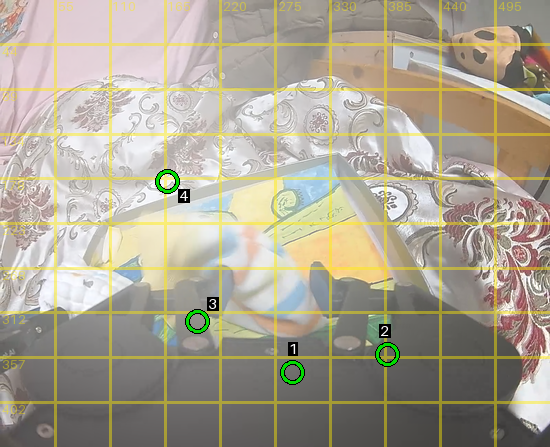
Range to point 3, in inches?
2.7 inches
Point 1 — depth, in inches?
1.9 inches
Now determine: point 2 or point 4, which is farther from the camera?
point 4
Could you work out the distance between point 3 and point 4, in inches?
16.5 inches
